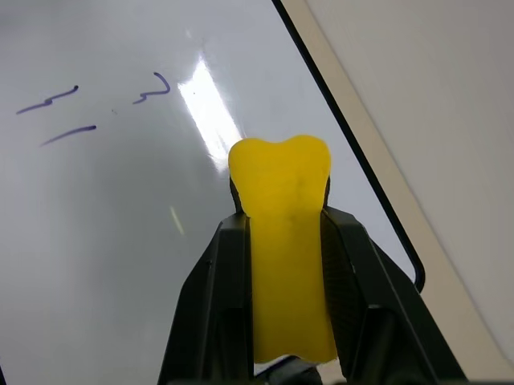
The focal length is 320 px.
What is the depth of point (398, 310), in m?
0.061
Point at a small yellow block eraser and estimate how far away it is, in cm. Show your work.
Position in the image: (279, 178)
Endpoints: (278, 143), (285, 353)
Size in the image = √((285 - 278)² + (353 - 143)²) = 210 px
Physical size ≈ 6.0 cm
Distance from the camera = focal length · physical size / size in the image = 320 · 6.0 / 210 = 9.1 cm
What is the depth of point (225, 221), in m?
0.084
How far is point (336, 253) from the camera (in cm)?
7.6
